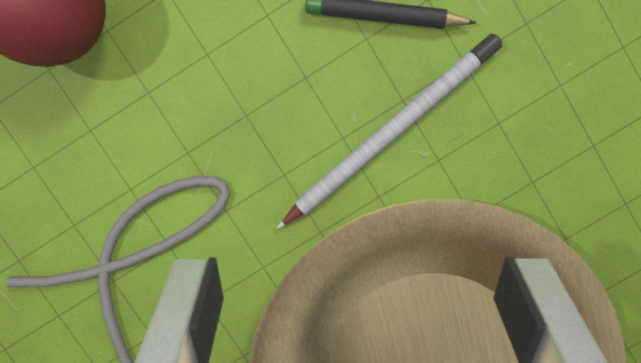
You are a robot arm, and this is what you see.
If I wanted my jaws lined up with the ball seen at (49,30), how far would I slide sideways? Left: 124 millimetres
How far away from the fingertips is the pen seen at (387,13)? Approximately 143 millimetres
Before grasping the pen seen at (394,127), does the gripper need to go left? No
The distance from the gripper fingertips to the spot at (58,47) is what? Approximately 162 millimetres
How big is the gap between the gripper tips and the spot at (636,70)? Approximately 202 millimetres
How far is the pen seen at (394,127) from me, looking through this camera? Approximately 230 millimetres
What lateral offset separates the spot at (286,193) from the gripper's fingertips? Left: 30 millimetres
how far forward along the gripper's pointing direction is the ball seen at (49,30) relative to the finger tips Approximately 94 millimetres
